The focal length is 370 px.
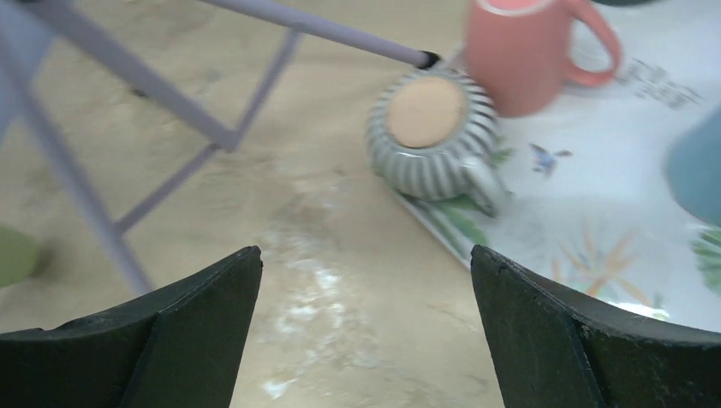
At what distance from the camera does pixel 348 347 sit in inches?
12.12

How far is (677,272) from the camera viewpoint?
0.825 feet

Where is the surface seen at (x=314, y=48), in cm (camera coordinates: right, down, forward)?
(-5.2, -17.9, 42.8)

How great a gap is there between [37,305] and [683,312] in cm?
62.2

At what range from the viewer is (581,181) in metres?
0.29

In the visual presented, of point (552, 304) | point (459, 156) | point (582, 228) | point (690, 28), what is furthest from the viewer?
point (690, 28)

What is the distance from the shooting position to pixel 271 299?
34.3 centimetres

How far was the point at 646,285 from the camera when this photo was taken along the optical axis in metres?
0.26

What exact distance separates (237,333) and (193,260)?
0.29 m

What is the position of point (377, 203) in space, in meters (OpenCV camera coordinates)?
(0.015, -0.001, 0.342)

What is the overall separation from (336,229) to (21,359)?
29.6 centimetres

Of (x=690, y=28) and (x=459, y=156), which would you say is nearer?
(x=459, y=156)

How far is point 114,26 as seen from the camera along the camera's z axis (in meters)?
0.57

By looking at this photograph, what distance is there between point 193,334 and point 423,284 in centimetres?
23.4

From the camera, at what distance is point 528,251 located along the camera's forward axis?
0.936 feet

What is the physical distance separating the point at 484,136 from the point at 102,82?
54.2 centimetres

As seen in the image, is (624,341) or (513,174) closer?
(624,341)

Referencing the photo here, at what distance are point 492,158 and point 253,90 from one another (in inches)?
11.06

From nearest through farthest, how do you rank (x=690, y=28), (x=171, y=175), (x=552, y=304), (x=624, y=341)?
1. (x=624, y=341)
2. (x=552, y=304)
3. (x=690, y=28)
4. (x=171, y=175)

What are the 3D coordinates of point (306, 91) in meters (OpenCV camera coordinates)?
(-0.060, -0.124, 0.411)

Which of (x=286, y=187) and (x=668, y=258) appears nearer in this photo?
(x=668, y=258)

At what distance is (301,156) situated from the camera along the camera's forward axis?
38.4 centimetres

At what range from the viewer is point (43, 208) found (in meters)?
0.48
